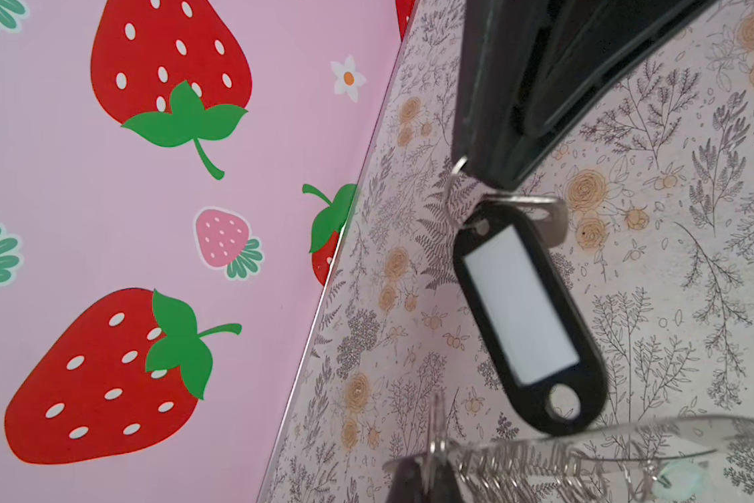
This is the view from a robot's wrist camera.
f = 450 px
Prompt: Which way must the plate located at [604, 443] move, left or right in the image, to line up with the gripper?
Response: Left.

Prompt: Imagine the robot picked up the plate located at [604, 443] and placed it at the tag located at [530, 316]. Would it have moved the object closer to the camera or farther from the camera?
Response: Closer.

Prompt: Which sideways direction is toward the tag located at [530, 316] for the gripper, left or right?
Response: Right.

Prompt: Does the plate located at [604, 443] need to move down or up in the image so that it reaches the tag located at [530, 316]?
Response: Up.

